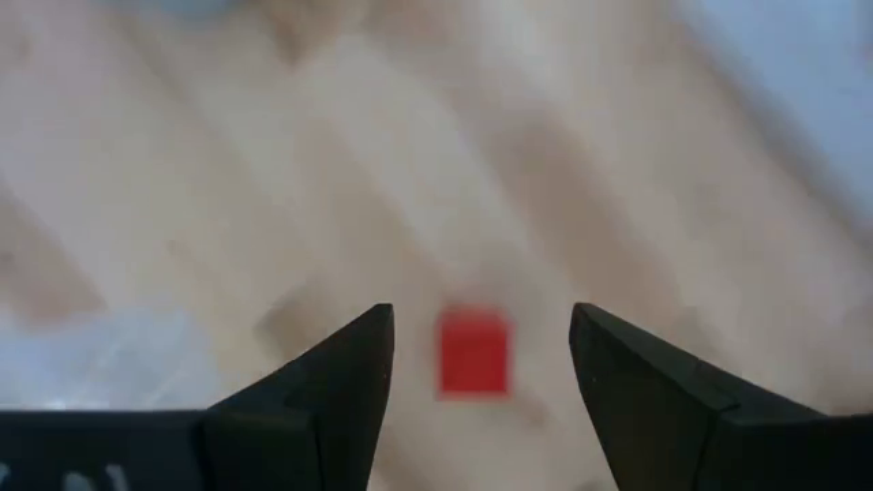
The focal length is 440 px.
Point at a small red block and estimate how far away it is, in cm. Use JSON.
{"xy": [475, 351], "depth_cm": 18.0}
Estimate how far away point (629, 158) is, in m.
0.193
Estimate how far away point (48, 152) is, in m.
0.196
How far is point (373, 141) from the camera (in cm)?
19.3
